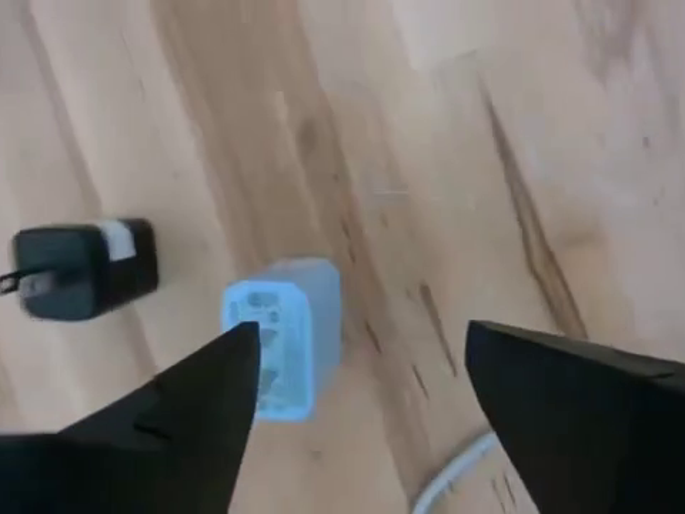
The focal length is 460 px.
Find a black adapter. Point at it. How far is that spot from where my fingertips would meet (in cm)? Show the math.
Where the fingertips would meet: pixel (365, 338), depth ≈ 10.9 cm
Black adapter: pixel (82, 269), depth ≈ 15.0 cm
Ahead = object depth − fingertip depth = 15.0 − 10.9 = 4.1 cm
Right of the fingertips ≈ -8.8 cm
Down from the fingertips ≈ -1.5 cm
Total distance = √(ahead² + right² + down²) = √(4.1² + (-8.8)² + (-1.5)²) = 9.8 cm
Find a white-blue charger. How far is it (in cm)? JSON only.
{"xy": [286, 336], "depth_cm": 12.7}
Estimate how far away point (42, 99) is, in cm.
18.3
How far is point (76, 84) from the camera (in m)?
0.178
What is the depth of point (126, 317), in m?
0.190
